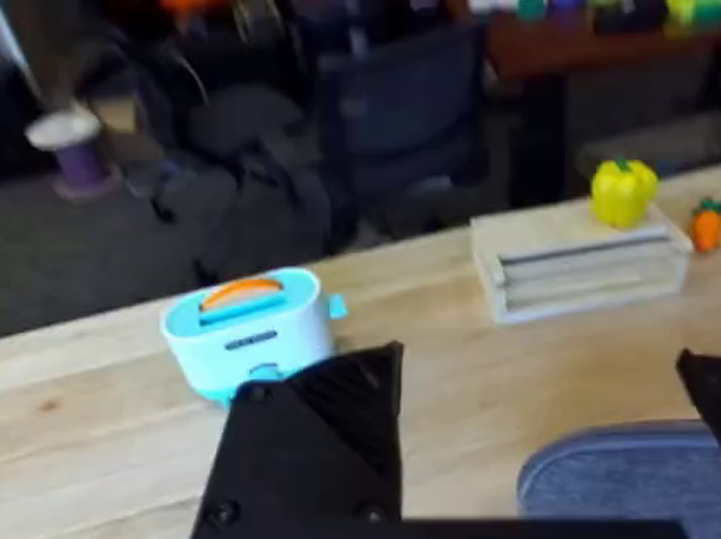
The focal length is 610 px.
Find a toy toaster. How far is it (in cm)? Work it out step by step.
Location: (245, 330)
Edges: (179, 363), (323, 294)
Apparent size = sqrt((323 - 179)**2 + (363 - 294)**2) = 160 px
Actual size ~ 13.4 cm
Distance = focal length * actual size / apparent size = 610 * 13.4 / 160 = 51.1 cm
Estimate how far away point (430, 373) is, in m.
0.524
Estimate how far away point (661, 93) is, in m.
2.116
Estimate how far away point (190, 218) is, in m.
2.161
